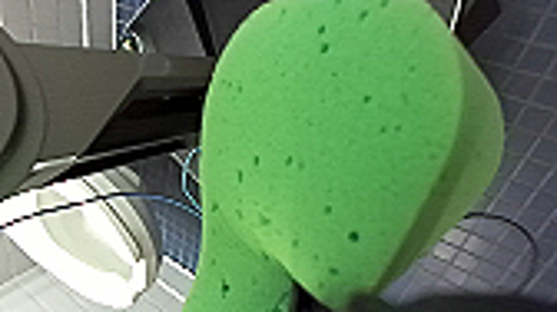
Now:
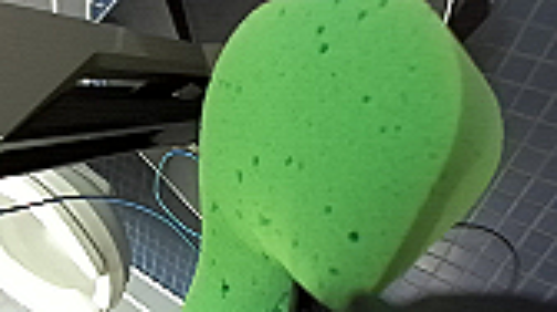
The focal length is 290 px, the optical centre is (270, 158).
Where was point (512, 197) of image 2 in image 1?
[531, 187]
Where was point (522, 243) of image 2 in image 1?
[541, 233]
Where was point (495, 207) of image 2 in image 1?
[513, 197]
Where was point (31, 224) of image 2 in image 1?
[74, 214]
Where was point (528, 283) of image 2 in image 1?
[547, 273]
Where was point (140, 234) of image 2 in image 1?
[169, 223]
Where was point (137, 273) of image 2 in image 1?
[167, 260]
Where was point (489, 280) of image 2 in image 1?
[507, 269]
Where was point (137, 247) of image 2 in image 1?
[166, 235]
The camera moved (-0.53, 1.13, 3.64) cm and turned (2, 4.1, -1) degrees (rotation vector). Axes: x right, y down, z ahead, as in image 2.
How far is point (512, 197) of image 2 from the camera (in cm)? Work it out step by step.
In image 1: (531, 187)
Lens distortion: small
Corrected for the turn = (531, 187) rotated by (-2, -4.1, 1) degrees = (496, 199)
Parallax in x = 496 - 512 = -16 px
Pixels from centre = 496 - 270 = 226 px
Depth = (focal length * move right - pixels from centre * move ahead) / parallax = (290 * (-0.53) - 226 * 3.64) / (-16) = (-153.7 - 822.64) / (-16) = -976.34 / (-16) = 61.0 cm
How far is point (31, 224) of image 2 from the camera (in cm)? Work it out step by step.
In image 1: (74, 214)
Lens distortion: small
Corrected for the turn = (74, 214) rotated by (-2, -4.1, 1) degrees = (39, 224)
Parallax in x = 39 - 31 = 8 px, too small to triangulate
Depth by eye ≈ 82.1 cm
